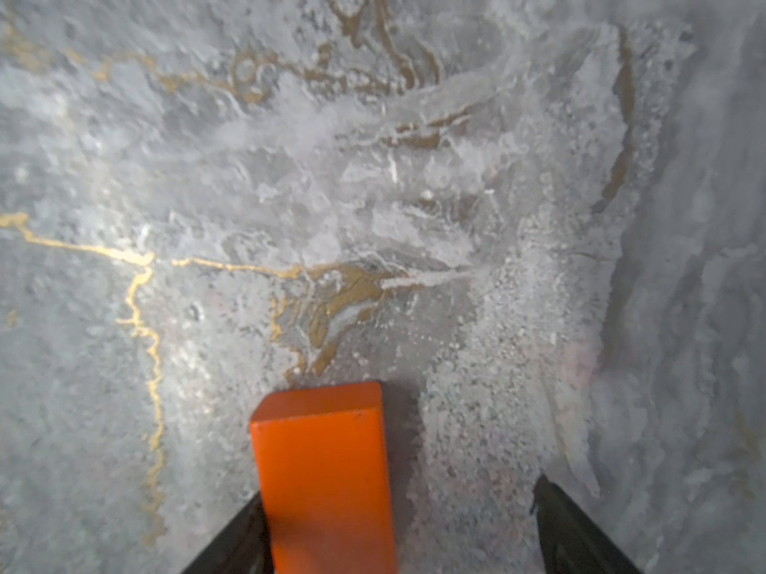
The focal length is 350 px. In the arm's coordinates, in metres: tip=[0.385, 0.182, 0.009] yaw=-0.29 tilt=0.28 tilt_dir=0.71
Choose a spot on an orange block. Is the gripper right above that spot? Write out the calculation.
Orange block: pixel (324, 489)
Going straight down, the gripper lands at: (413, 502)
Offset right in the image: about -0.021 m
Offset up in the image: about 0.019 m
Image right, in the arm's axes = (cos(yaw), sin(yaw)) = (cos(-0.29), sin(-0.29)) = (0.958, -0.286)
Image up, in the arm's axes = (-sin(yaw), cos(yaw)) = (0.286, 0.958)
Move = offset right * image right + offset up * image up = -0.021 * (0.958, -0.286) + 0.019 * (0.286, 0.958) = (-0.015, 0.024) m
Goal = tip + move = (0.385, 0.182) + (-0.015, 0.024) = (0.370, 0.206) m
Distance to move = sqrt((-0.015)^2 + 0.024^2) = 0.028 m
Lined up (within 0.02 m)? 0.028 >= 0.02, so no
